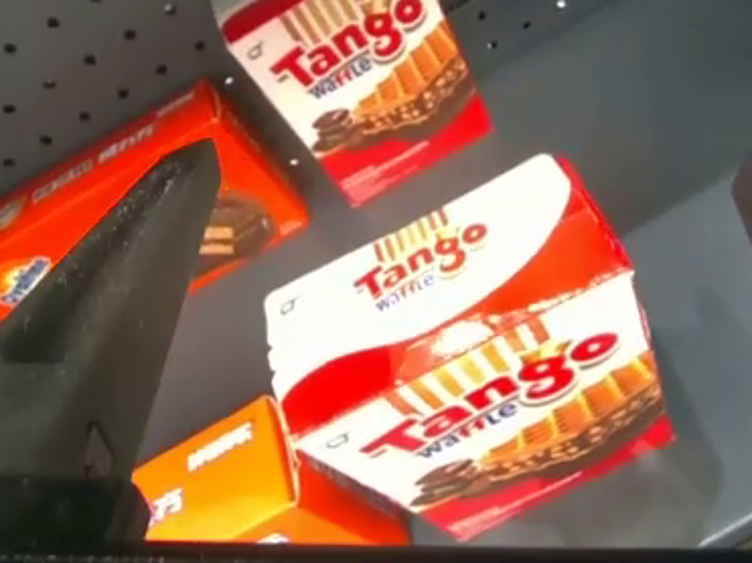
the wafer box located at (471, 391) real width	9.5 cm
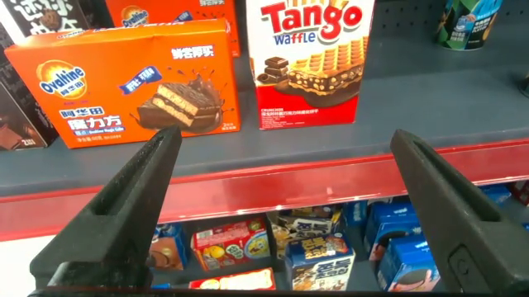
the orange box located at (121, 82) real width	10.9 cm
